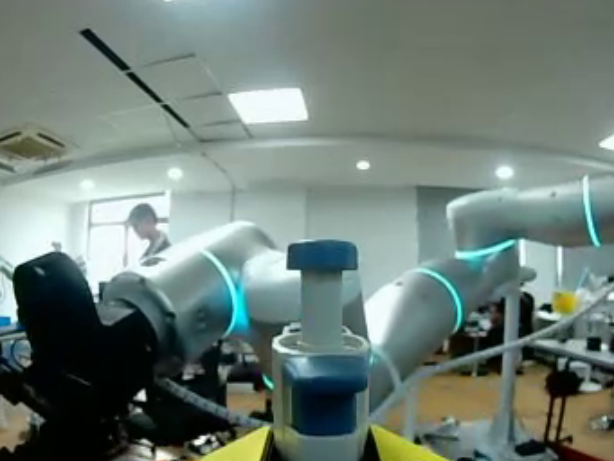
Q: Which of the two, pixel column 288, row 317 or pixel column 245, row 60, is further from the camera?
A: pixel column 245, row 60
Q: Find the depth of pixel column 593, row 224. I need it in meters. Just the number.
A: 0.41
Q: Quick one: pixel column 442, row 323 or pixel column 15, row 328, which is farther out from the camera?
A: pixel column 15, row 328
